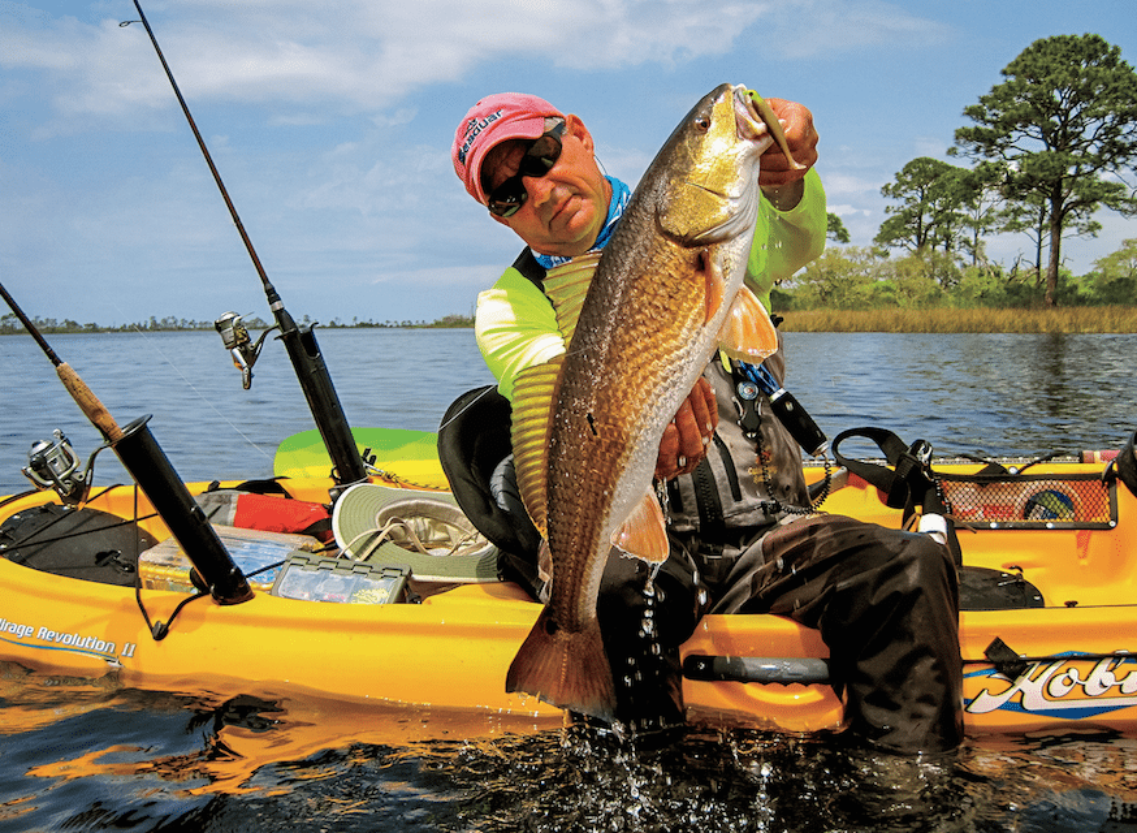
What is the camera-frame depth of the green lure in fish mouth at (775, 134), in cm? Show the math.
Opposite edges: (752, 89), (799, 169)
Real size parallel to the image plane ≈ 20.3 cm
Size in pixels = sqrt((799 - 752)^2 + (169 - 89)^2) = 93 px
Focal length ≈ 830 px
Depth = focal length * real size / size in pixels = 830 * 20.3 / 93 = 181.2 cm
